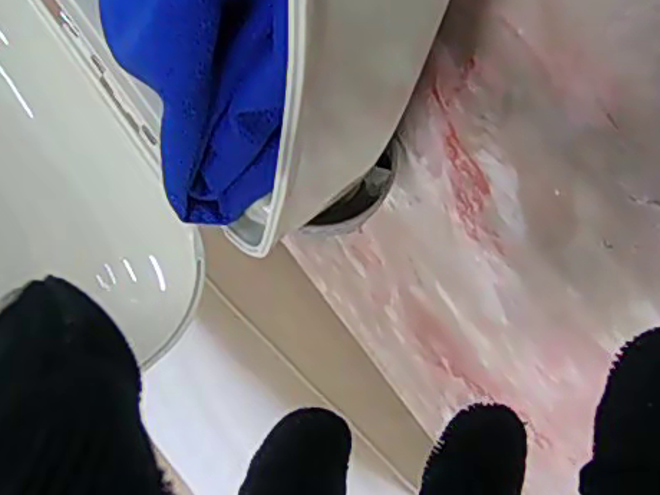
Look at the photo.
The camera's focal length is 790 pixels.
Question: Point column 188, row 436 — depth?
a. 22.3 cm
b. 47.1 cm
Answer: b

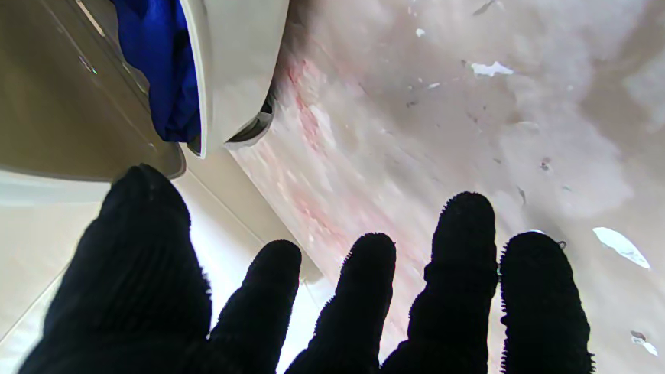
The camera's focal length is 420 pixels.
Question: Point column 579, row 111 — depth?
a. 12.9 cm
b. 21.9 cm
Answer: a

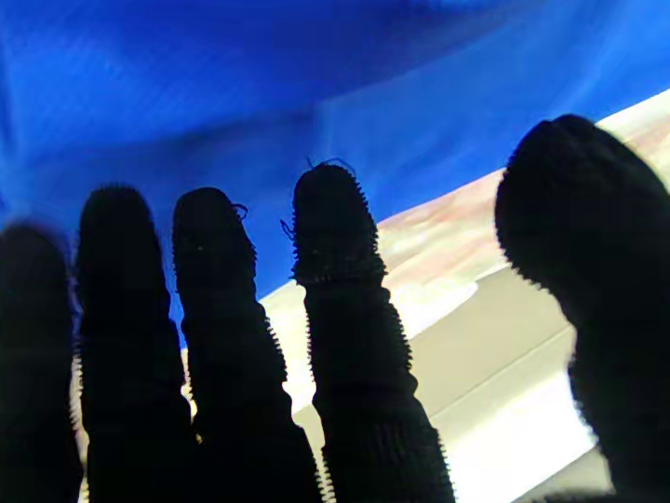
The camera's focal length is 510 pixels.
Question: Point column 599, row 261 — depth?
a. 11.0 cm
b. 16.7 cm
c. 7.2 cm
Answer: c

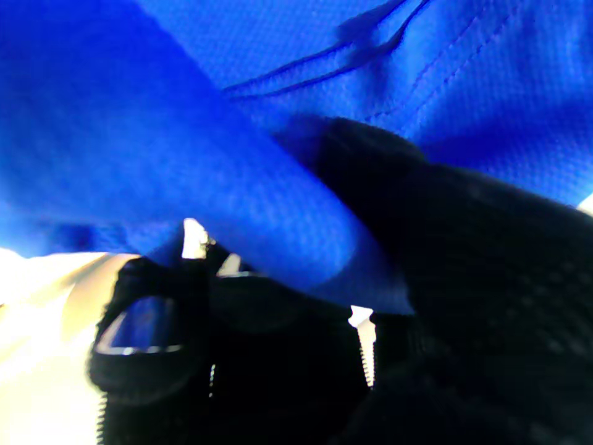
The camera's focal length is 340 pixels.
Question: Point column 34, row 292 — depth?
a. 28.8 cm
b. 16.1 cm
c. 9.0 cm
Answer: a

